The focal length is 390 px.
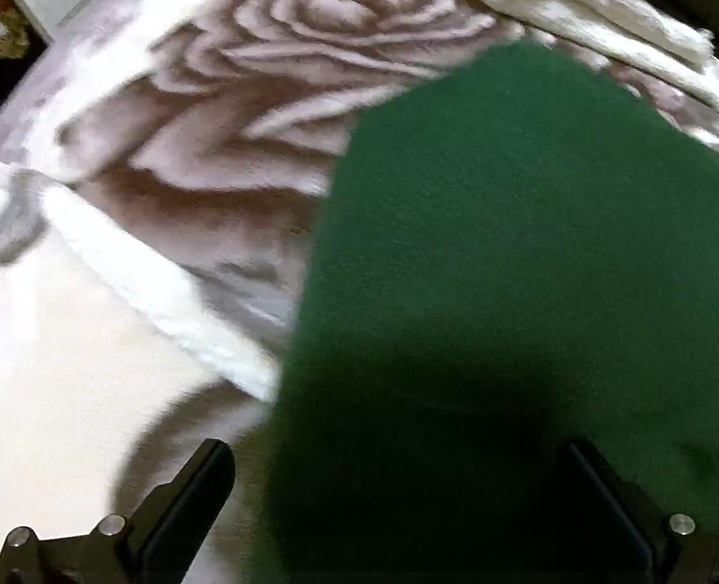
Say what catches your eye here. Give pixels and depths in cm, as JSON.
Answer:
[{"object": "rose-pattern blanket", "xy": [278, 65], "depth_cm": 24.7}]

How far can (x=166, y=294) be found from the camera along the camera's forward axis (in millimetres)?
166

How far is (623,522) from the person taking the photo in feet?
0.197

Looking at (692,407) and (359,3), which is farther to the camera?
(359,3)

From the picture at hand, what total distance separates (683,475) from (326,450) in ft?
0.400

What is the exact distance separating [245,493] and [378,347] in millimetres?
98

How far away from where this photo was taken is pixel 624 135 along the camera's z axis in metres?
0.139

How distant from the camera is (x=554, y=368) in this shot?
111 mm

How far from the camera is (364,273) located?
0.130m

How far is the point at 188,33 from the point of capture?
292 millimetres

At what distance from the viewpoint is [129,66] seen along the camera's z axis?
0.956 ft

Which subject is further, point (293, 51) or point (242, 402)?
point (293, 51)

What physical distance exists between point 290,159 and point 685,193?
0.673 ft

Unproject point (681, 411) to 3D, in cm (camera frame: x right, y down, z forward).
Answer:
(11.1, 3.9, 9.7)

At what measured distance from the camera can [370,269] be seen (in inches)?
5.12

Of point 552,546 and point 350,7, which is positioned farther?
point 350,7

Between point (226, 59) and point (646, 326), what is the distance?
323 millimetres

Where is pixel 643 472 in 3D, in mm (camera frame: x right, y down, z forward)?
(90, 56, 91)
